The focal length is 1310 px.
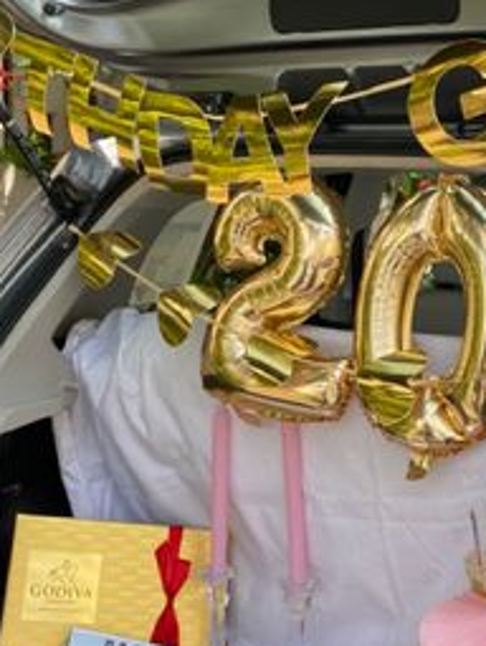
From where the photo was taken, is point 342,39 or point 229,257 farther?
point 229,257

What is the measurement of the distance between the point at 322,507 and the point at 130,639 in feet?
1.12

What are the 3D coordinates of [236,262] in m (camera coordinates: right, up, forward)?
(-0.01, 0.10, 2.04)

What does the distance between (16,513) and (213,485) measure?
12.1 inches

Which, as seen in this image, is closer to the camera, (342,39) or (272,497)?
(342,39)

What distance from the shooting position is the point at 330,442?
1942 millimetres

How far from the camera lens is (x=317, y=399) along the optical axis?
1.86m

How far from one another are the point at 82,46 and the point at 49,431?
2.09 ft

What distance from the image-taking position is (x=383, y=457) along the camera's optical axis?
1.91m

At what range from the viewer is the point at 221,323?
76.1 inches

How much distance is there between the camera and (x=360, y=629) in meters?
1.98

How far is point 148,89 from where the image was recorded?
175 cm

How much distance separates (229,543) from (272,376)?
0.34m

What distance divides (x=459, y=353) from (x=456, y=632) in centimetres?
39

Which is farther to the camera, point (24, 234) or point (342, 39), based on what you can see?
point (24, 234)

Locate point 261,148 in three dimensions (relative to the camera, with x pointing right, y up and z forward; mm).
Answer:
(24, 220, 1635)

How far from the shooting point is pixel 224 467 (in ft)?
6.62

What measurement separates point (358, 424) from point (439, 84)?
554 millimetres

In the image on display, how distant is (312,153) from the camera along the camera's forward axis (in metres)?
1.84

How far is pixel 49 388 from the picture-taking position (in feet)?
6.85

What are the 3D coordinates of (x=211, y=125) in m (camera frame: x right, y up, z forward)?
(-0.04, 0.27, 1.79)
